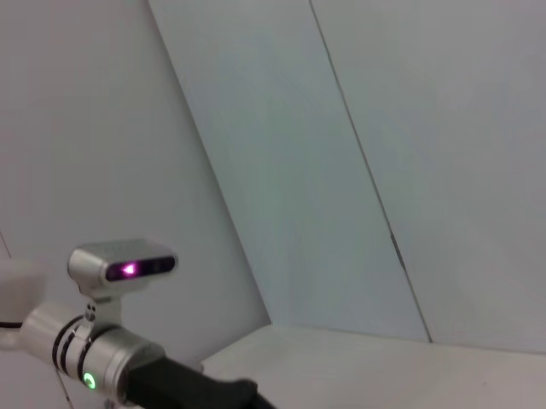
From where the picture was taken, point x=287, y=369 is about 0.741 m away.
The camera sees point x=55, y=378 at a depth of 0.814 m.
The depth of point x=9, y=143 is 0.825 m.
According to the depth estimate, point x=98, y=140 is 0.894 m from the camera.
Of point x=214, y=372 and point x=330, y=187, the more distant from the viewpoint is point x=214, y=372.
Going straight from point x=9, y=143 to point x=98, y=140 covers 0.135 m.
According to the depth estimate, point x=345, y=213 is 0.710 m from the camera.
